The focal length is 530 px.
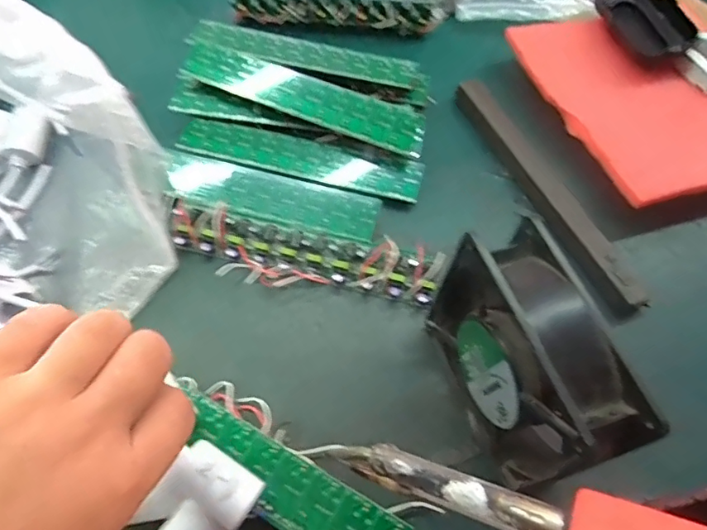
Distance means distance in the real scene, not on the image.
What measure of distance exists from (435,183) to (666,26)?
254 mm

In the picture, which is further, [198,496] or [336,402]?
[336,402]

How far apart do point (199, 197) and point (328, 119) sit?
12.3 centimetres

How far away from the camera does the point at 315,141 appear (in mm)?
444

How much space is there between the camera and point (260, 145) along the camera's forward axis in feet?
1.431

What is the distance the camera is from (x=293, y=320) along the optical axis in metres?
0.377

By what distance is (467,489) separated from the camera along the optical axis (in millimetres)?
223

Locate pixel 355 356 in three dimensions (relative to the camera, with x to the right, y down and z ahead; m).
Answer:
(0.000, 0.063, 0.366)

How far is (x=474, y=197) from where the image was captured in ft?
1.439

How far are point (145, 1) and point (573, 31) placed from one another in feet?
1.791

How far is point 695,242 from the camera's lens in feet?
1.388

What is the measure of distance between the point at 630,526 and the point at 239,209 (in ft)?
1.022

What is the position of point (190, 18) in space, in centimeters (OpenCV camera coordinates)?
(-22.9, -34.5, 71.5)

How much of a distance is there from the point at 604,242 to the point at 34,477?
38.0cm

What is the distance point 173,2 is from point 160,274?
19.77 inches

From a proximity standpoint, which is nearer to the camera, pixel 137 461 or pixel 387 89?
pixel 137 461

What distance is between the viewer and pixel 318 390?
0.350 m

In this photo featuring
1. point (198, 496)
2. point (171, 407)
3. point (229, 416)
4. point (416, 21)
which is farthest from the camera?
point (416, 21)

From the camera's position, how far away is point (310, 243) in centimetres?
39.1

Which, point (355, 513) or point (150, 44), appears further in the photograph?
point (150, 44)

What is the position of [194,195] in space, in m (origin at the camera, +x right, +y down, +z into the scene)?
(-0.126, -0.055, 0.405)

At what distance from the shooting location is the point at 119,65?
0.751 m

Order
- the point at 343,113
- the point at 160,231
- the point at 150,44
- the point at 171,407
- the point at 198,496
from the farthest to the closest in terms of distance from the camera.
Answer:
the point at 150,44 → the point at 343,113 → the point at 160,231 → the point at 198,496 → the point at 171,407
